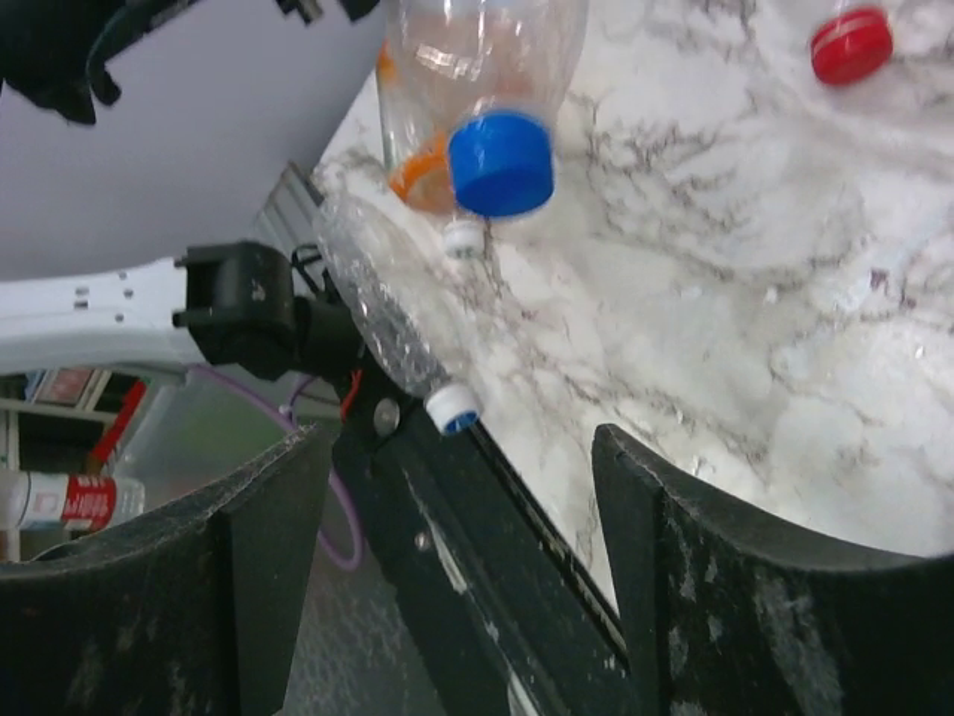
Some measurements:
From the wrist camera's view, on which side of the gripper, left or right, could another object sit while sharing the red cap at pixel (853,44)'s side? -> right
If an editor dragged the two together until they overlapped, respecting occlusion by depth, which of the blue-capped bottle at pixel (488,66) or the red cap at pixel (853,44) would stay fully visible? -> the blue-capped bottle
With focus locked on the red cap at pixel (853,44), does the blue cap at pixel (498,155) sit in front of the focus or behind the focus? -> in front of the focus
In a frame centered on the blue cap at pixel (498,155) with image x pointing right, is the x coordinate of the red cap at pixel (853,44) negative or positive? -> positive
